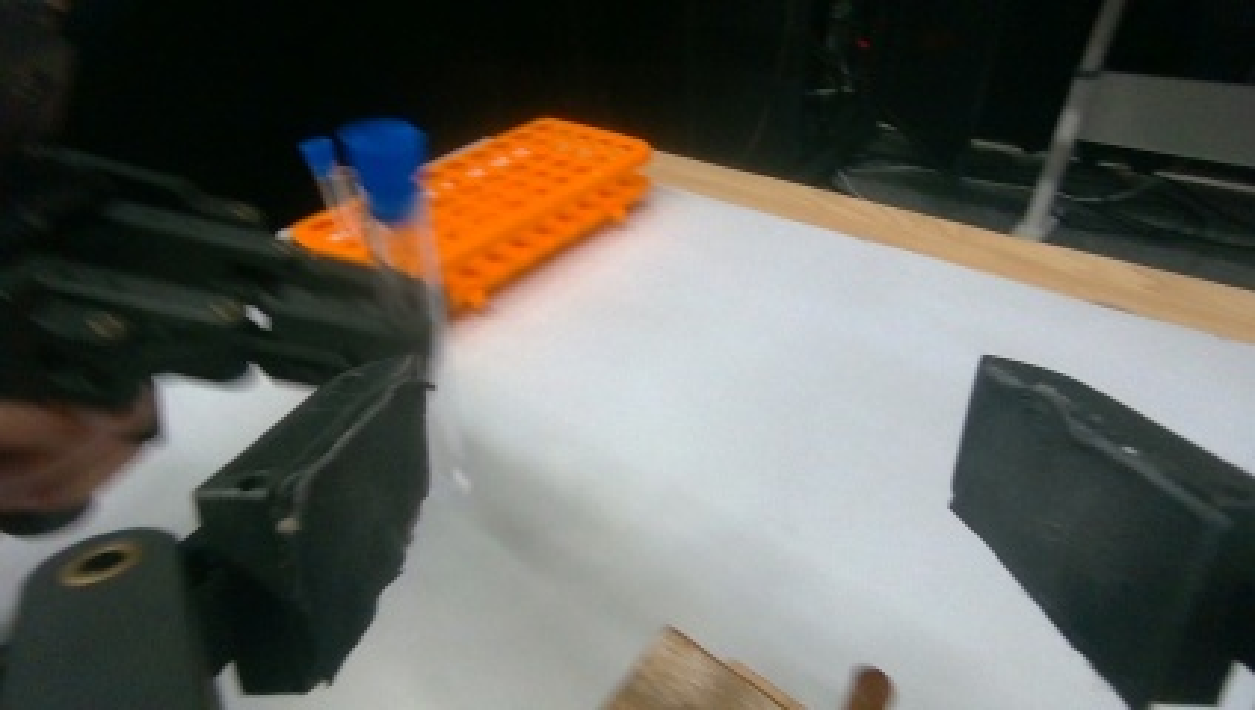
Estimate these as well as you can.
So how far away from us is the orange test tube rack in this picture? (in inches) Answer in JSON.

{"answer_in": 16.8}

